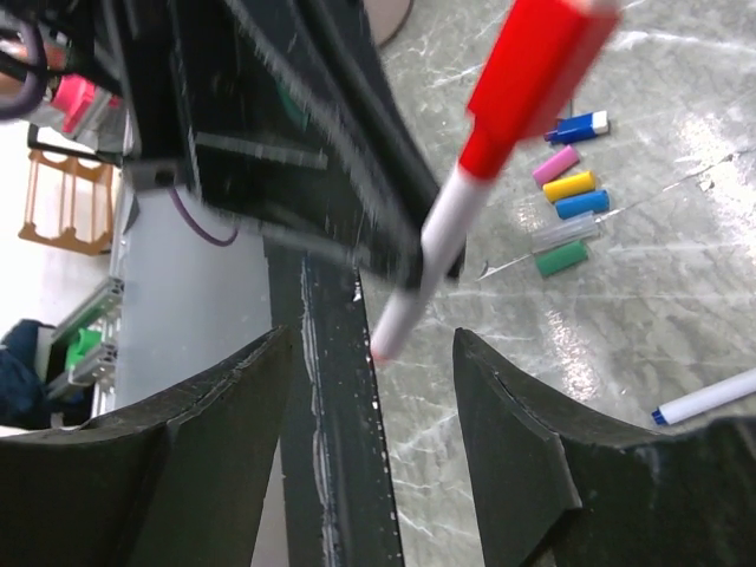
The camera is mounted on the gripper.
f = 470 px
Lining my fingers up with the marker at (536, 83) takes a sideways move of 1 inch right.
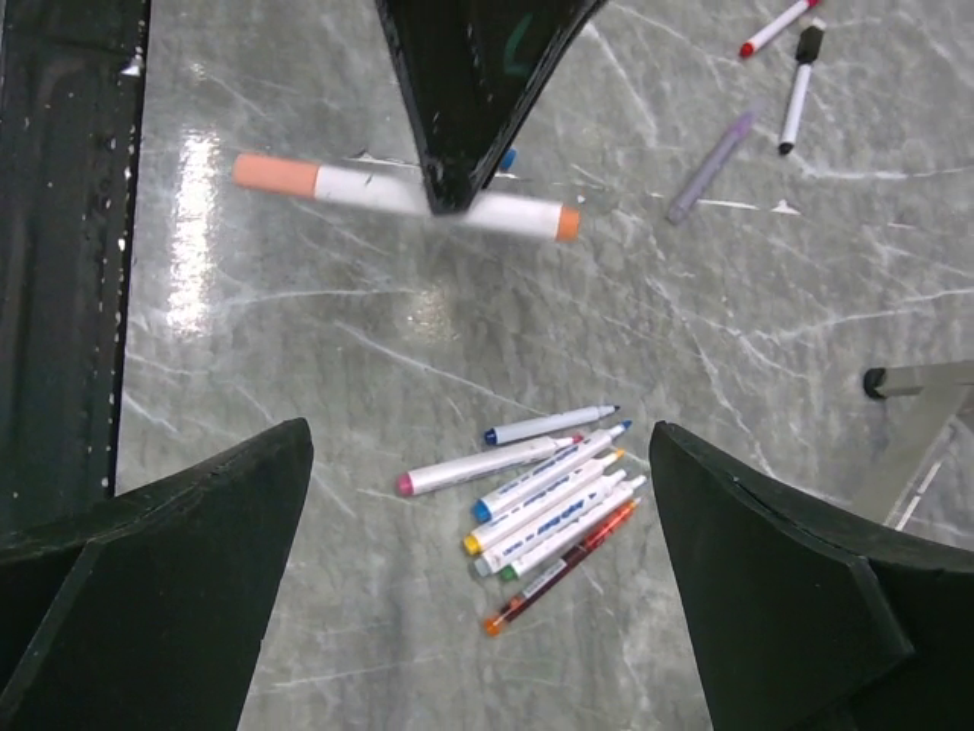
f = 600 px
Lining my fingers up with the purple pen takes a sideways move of 7 inches right.
